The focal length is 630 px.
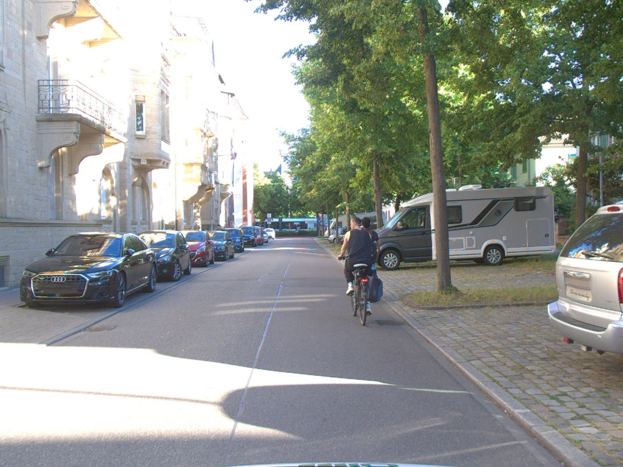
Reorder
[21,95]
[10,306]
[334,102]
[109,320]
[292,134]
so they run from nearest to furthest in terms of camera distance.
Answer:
[109,320] < [10,306] < [21,95] < [334,102] < [292,134]

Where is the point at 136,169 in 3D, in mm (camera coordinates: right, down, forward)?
(-7800, -2738, 28101)

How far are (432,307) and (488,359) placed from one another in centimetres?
445

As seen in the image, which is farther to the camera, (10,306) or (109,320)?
(10,306)

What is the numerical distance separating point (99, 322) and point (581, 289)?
27.2 ft

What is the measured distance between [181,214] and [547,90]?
25.7 meters

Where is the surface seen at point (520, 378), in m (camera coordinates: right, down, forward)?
(2.18, 1.44, 6.56)

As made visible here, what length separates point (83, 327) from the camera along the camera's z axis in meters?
10.7

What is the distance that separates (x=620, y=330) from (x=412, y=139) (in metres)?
20.8

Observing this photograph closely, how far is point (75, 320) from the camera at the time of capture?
11270mm

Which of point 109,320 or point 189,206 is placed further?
point 189,206

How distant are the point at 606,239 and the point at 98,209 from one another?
1979 cm

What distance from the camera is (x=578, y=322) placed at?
641 centimetres

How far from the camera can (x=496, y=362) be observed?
23.9 feet

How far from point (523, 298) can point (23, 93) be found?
13657 millimetres

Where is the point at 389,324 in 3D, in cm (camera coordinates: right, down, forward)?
(131, 145, 1052)

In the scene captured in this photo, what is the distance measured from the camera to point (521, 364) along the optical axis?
7152 millimetres

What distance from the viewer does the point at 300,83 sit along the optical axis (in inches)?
531

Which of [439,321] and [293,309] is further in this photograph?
[293,309]

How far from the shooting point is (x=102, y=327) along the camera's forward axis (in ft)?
35.3

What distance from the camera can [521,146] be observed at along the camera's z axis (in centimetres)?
1791

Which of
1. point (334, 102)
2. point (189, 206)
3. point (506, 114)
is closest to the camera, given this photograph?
point (506, 114)

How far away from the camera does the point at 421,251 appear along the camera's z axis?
22124 mm
